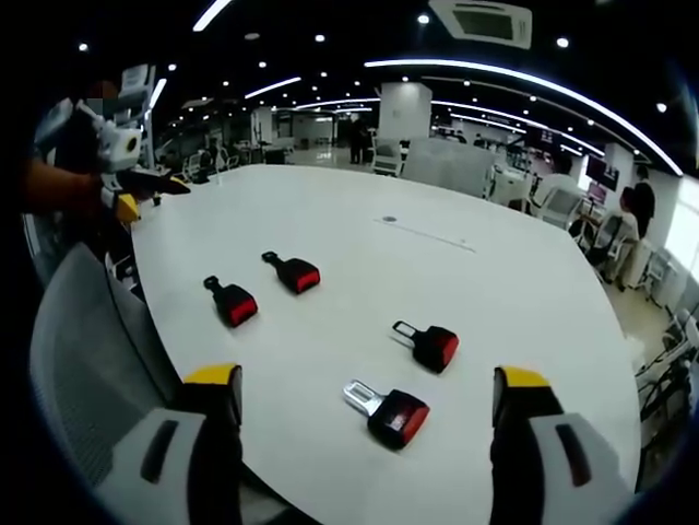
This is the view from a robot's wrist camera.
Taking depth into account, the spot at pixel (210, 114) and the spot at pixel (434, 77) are 5.8 meters apart.
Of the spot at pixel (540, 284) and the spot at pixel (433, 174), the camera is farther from the spot at pixel (433, 174).
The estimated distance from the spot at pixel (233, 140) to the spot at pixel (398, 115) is 4.4 meters.
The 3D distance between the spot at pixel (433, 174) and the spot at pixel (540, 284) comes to 0.9 meters.
